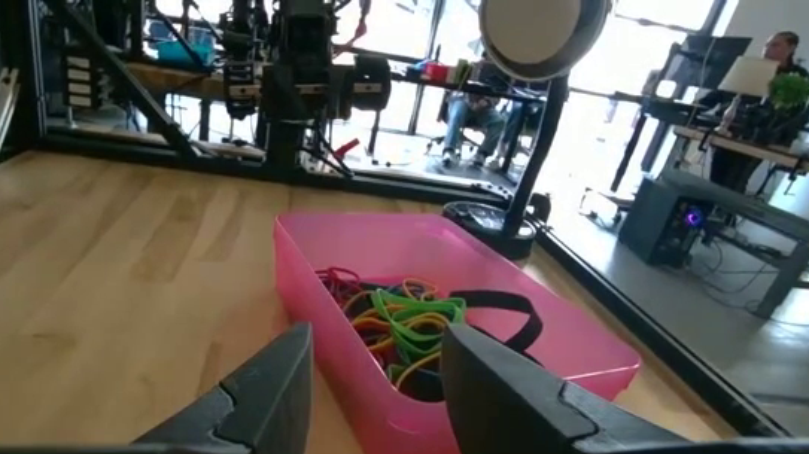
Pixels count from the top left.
To line up with the pink bin at (391,246), the gripper must shift right.
In the pointing direction, the distance still to close between the jaws and the pink bin at (391,246) is 37.8 centimetres.
